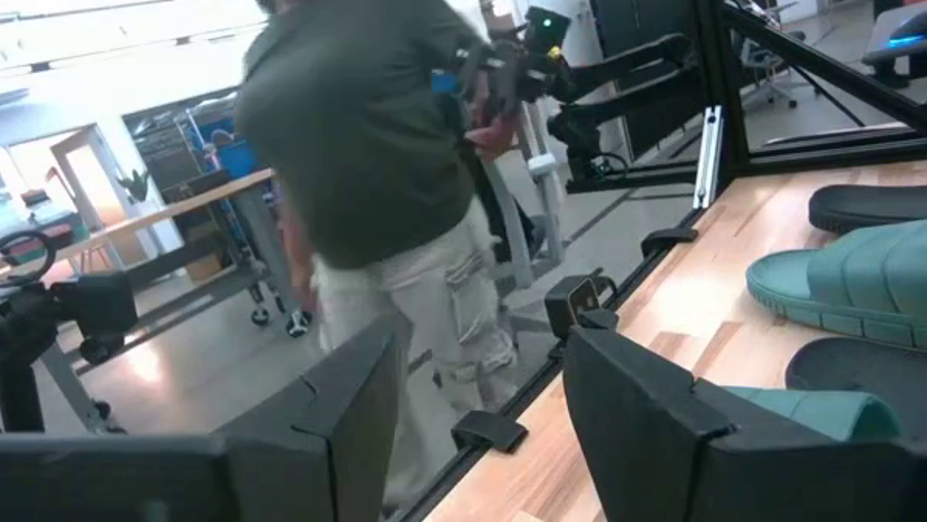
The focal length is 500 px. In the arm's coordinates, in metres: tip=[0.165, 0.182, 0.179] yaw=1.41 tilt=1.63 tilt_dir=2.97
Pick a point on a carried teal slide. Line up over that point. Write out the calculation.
Carried teal slide: at (845, 288)
Spot straight below the gripper: below the picture
Gap right in the picture ≈ 0.244 m
Gap up in the picture ≈ 0.226 m
Picture right, in the arm's axes = (cos(yaw), sin(yaw)) = (cos(1.41), sin(1.41)) = (0.160, 0.987)
Picture up, in the arm's axes = (-sin(yaw), cos(yaw)) = (-0.987, 0.160)
Move = gap right · picture right + gap up · picture up = 0.244 · (0.160, 0.987) + 0.226 · (-0.987, 0.160) = (-0.184, 0.277) m
Goal = tip + move = (0.165, 0.182) + (-0.184, 0.277) = (-0.019, 0.459) m
Distance to move = √((-0.184)² + 0.277²) = 0.333 m
Lined up before the move (within 0.02 m)? 0.333 ≥ 0.02, so no
